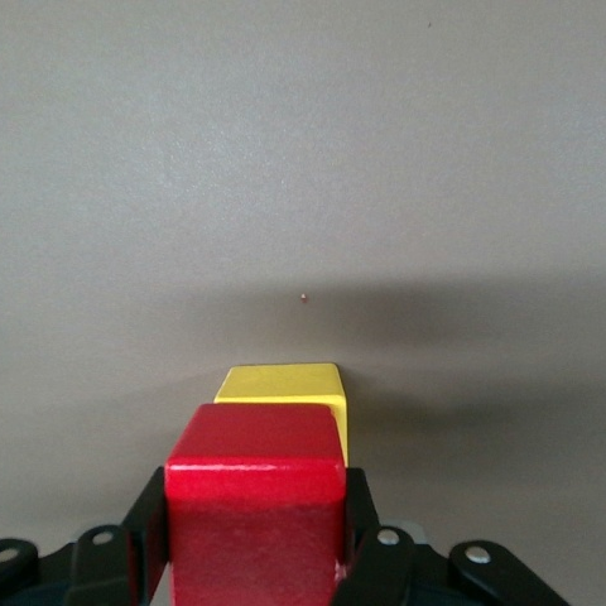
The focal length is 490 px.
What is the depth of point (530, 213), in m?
0.215
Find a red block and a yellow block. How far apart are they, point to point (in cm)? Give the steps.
Red block: pixel (256, 511), depth ≈ 13.5 cm
Yellow block: pixel (283, 385), depth ≈ 19.7 cm
Gap in the image plane ≈ 2.6 cm
Depth gap = 19.7 − 13.5 = 6.2 cm
Total distance = √(gap in the image plane² + depth gap²) = √(2.6² + 6.2²) = 6.7 cm
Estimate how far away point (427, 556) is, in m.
0.116
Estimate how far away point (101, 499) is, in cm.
24.3
